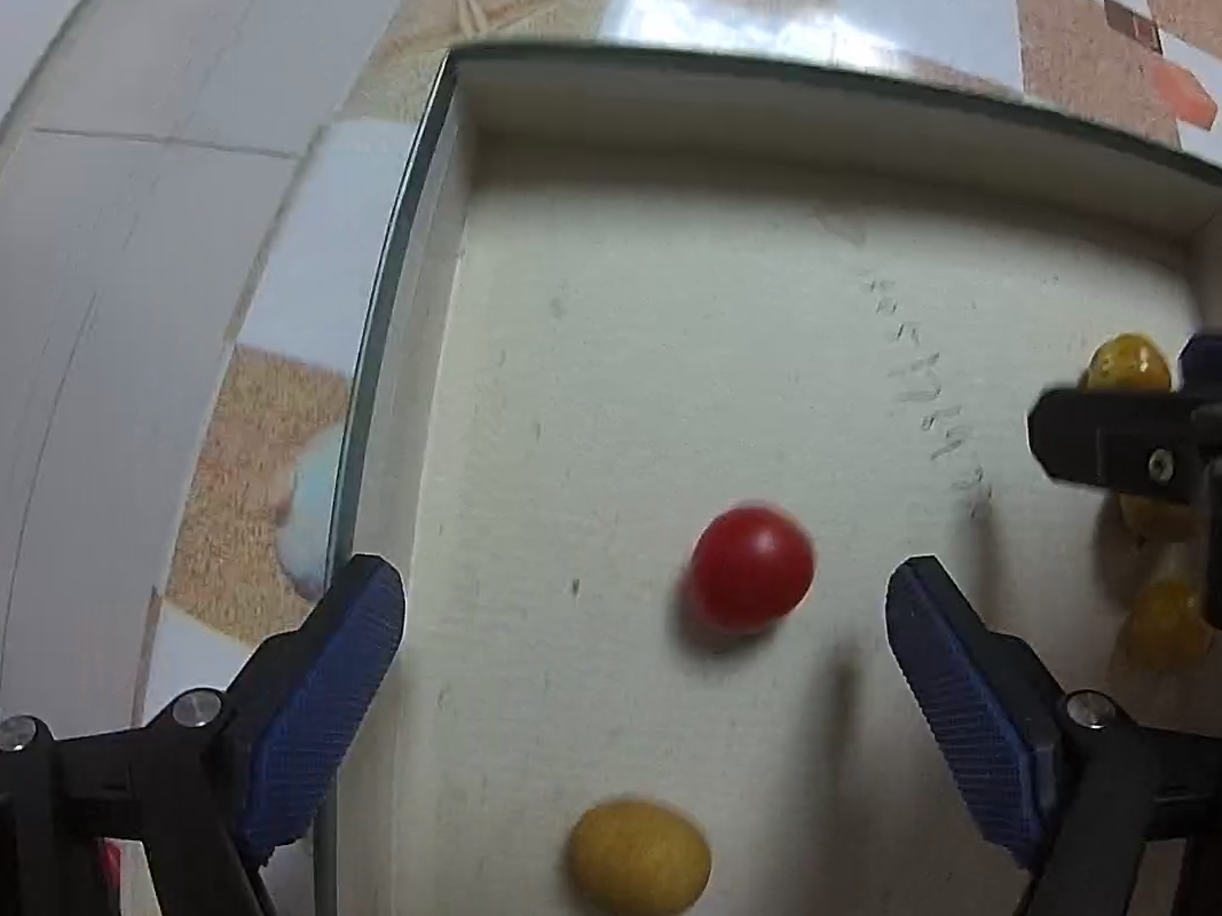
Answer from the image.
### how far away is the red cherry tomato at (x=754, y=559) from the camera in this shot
around 11.8cm

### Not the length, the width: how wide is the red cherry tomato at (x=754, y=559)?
around 2.3cm

